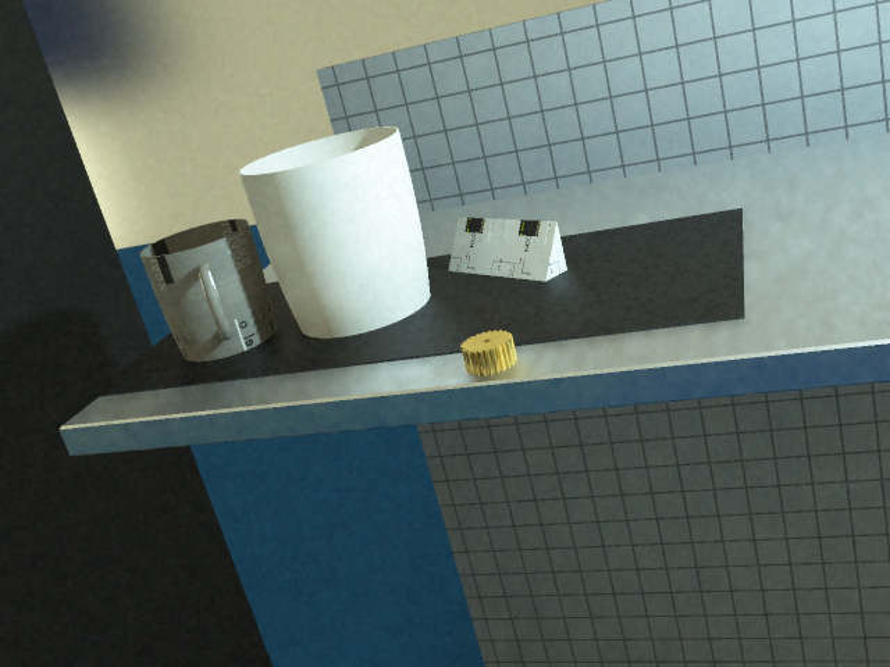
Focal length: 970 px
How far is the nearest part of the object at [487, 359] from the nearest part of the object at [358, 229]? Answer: ~13.3 centimeters.
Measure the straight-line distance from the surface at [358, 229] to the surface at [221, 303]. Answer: ~14.0 centimeters.
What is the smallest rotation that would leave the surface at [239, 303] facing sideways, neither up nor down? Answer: ~3°.
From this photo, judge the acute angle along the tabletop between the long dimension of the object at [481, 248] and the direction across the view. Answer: ~49°.
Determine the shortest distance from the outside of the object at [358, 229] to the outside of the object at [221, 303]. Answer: ~1.1 centimeters.
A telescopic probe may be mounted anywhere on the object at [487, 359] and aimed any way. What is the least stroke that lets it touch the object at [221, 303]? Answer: ~22.2 centimeters.
